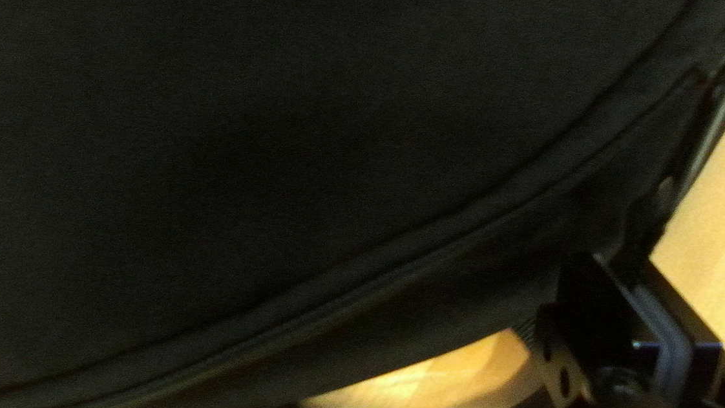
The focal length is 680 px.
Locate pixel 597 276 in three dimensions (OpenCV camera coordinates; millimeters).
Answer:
(49, 15, 142)

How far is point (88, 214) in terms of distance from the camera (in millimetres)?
133

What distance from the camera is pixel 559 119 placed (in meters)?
0.13

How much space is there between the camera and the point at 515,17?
0.13 meters

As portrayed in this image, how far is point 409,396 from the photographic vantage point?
216 millimetres

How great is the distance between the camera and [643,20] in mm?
127

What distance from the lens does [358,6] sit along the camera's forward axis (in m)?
0.13

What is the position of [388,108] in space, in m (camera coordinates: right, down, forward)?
(0.005, -0.018, 0.128)

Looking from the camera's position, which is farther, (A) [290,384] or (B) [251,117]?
(A) [290,384]

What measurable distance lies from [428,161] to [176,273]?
0.179ft

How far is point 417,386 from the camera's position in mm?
216

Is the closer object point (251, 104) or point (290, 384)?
point (251, 104)

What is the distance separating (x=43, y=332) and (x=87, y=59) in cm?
5.6

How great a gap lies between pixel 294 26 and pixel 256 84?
0.042ft

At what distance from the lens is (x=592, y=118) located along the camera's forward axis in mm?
129

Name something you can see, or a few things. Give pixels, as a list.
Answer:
- zipper [713, 132]

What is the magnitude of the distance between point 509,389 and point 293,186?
11.6 centimetres

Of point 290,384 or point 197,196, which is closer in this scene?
point 197,196
